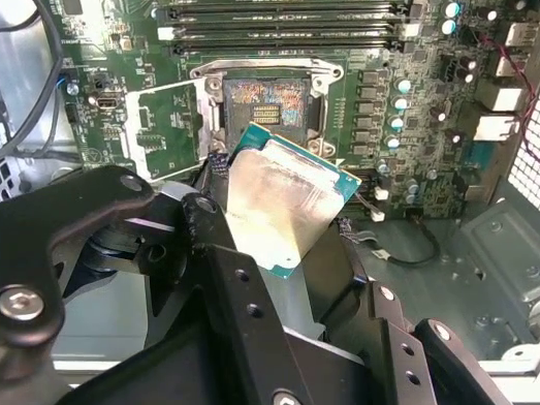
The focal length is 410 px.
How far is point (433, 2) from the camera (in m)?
0.247
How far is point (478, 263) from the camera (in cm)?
26.4
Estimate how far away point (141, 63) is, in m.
0.272
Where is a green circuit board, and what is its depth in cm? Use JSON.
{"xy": [383, 42], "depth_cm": 25.9}
